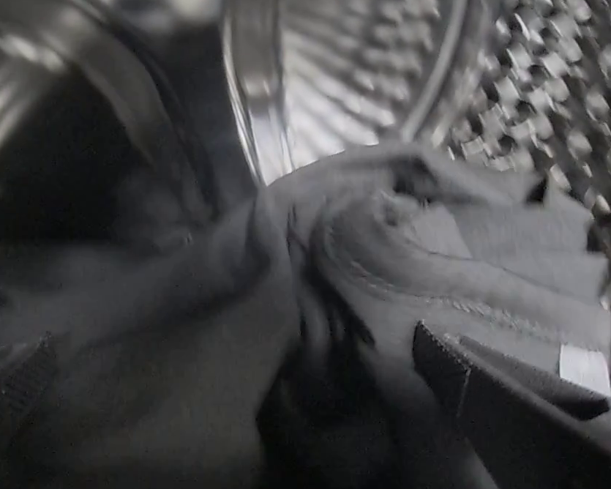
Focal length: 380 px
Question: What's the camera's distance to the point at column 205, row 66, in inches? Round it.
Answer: Approx. 7in

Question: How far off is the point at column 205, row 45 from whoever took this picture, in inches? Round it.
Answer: Approx. 7in

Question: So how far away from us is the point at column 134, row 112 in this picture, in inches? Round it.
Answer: Approx. 7in

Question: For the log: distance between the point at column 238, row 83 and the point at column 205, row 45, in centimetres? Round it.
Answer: Approx. 3cm

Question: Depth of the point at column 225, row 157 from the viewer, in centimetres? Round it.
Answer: Approx. 22cm

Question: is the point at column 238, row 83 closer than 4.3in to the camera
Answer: Nope

